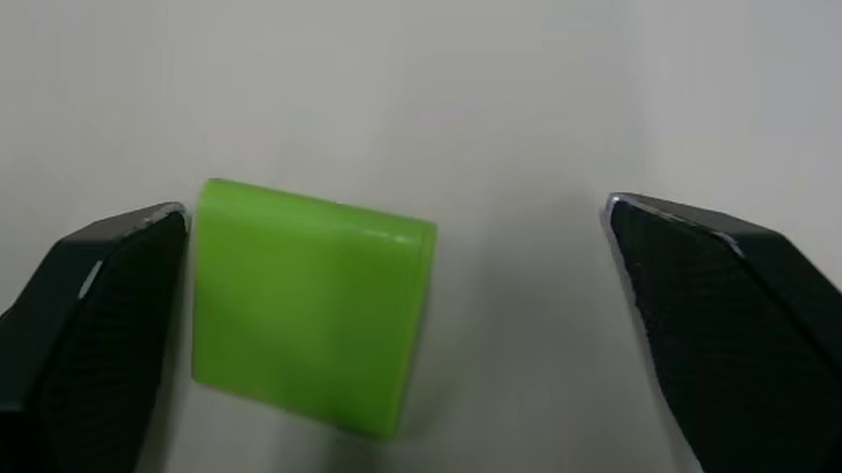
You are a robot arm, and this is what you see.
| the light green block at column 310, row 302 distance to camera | 0.079 metres |
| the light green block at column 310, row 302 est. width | 0.030 metres |
